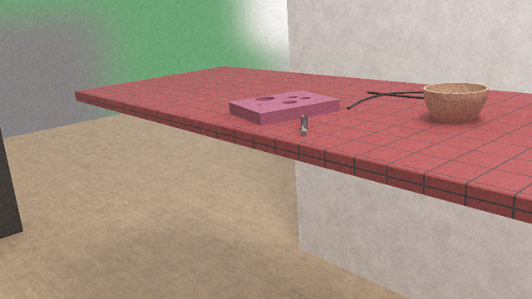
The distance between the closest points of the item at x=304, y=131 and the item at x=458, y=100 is 20.7 centimeters.
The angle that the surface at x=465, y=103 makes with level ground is 79°.
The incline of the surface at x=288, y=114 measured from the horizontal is 90°.
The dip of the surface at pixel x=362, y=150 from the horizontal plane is 0°.
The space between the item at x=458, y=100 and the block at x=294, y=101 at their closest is 17.2 centimeters.
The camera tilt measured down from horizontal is 17°.
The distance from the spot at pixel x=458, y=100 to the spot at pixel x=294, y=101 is 32.0 centimeters.
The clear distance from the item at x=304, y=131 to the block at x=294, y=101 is 0.6 centimeters.
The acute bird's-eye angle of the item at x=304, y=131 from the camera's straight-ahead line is 6°.
